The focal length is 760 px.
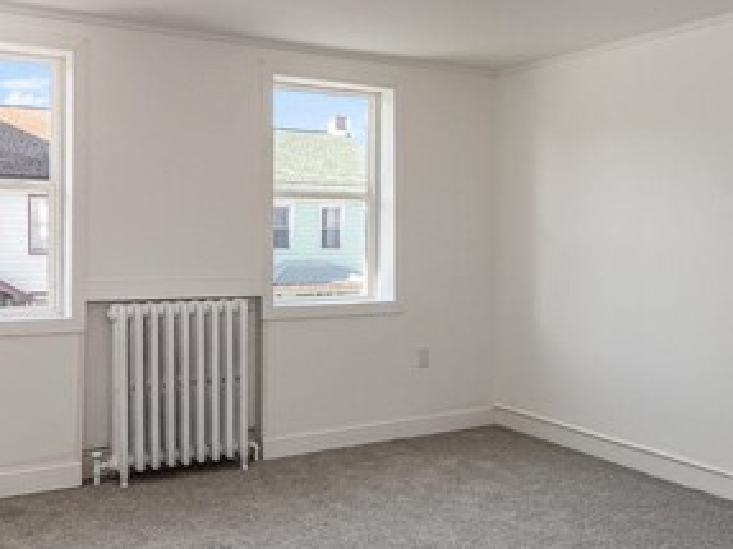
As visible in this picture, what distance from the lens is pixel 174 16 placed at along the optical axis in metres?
3.67

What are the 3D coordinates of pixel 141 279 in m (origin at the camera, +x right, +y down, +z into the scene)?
(-1.18, 0.03, 3.87)

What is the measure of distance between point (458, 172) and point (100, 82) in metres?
2.35

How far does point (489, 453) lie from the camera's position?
4.51 metres

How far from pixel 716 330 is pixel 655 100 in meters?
1.22

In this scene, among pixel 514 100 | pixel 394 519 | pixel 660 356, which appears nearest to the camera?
pixel 394 519

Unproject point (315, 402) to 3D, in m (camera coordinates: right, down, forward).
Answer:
(-0.32, 0.74, 4.47)

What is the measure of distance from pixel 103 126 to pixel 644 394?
3.17 metres

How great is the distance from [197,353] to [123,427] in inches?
20.7

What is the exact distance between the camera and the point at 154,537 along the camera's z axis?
10.2 feet

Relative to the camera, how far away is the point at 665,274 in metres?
4.16

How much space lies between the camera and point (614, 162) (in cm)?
441

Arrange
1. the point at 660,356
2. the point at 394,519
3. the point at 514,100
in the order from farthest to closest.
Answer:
the point at 514,100
the point at 660,356
the point at 394,519

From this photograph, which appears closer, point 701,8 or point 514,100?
point 701,8

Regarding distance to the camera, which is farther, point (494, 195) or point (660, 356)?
point (494, 195)

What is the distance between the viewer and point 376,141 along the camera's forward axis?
15.7 ft

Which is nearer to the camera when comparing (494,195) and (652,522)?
(652,522)

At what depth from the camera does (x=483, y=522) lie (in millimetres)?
3443

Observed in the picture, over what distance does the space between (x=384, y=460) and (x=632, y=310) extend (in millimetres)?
1584

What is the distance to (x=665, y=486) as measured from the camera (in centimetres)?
403

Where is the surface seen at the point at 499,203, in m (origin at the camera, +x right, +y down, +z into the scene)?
(0.86, -0.48, 5.17)

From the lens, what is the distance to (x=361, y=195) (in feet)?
15.6

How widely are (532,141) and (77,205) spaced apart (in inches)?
111
